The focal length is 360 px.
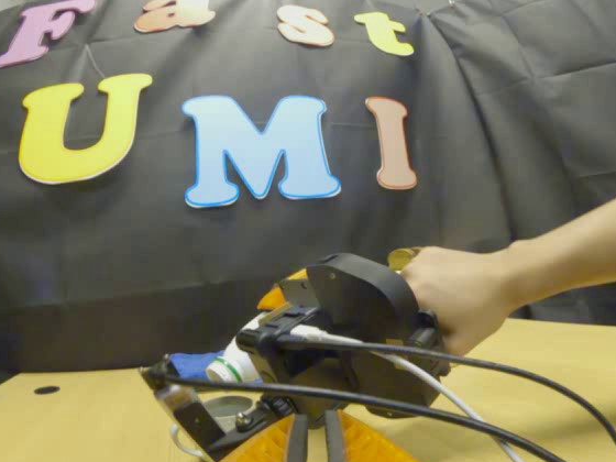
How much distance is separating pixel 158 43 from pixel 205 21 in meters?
0.175

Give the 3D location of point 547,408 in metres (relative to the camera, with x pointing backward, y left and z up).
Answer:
(-0.306, -0.300, -0.239)

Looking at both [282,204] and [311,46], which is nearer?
[282,204]

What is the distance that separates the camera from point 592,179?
26.57 inches

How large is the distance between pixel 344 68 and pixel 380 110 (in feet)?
0.629

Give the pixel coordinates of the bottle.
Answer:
(232, 366)

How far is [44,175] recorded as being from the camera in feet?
2.145

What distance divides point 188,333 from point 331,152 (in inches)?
24.27

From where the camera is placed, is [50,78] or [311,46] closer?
[50,78]

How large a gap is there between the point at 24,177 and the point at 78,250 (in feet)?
0.878

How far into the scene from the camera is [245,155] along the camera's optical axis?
2.685ft

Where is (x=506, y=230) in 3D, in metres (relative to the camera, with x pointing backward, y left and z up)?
(-0.915, -0.582, 0.015)

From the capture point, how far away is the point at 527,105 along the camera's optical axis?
0.826m

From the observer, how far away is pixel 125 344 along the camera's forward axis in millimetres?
661

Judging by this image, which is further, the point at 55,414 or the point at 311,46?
the point at 311,46

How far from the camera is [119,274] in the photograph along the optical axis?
679 millimetres

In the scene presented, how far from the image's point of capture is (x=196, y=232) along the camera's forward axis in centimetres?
75.1

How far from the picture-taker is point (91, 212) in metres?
0.682
